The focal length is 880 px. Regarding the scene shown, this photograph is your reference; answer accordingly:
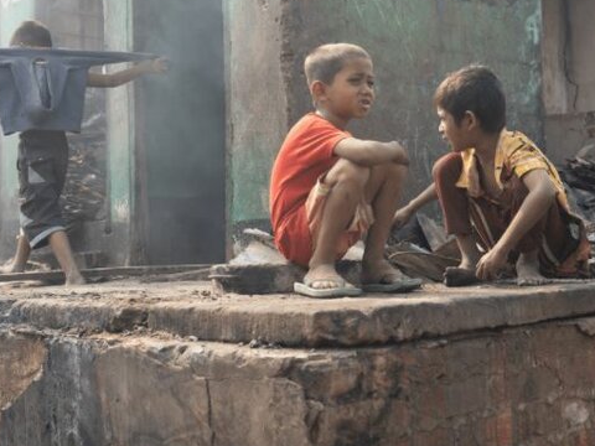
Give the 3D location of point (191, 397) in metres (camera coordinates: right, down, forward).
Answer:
(-0.32, 0.52, 2.65)

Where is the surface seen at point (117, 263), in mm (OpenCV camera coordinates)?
(-1369, 308, 6810)

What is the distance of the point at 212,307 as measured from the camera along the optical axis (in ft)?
8.98

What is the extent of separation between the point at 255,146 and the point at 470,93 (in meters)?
1.88

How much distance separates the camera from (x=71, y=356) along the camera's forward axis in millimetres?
3254

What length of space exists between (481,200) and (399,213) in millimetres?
362

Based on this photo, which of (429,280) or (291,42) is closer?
(429,280)

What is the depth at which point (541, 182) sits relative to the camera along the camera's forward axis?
3.30 metres

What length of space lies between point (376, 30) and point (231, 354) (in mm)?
3072

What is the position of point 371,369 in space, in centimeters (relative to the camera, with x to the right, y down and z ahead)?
(20, 40, 237)

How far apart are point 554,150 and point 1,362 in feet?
17.8

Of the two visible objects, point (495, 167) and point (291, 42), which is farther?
point (291, 42)

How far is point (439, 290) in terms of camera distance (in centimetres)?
315

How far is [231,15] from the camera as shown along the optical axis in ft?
17.0

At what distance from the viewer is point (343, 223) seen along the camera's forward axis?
117 inches

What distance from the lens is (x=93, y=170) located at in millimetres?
8365

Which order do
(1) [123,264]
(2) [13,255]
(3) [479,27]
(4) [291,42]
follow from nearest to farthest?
(4) [291,42] < (3) [479,27] < (1) [123,264] < (2) [13,255]

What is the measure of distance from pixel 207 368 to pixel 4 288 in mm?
2601

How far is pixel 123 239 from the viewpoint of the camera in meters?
6.73

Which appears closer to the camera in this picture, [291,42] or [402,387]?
[402,387]

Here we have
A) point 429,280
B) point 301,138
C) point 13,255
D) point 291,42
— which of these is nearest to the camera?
point 301,138

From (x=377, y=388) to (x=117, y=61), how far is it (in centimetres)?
409

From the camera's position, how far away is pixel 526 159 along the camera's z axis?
341cm
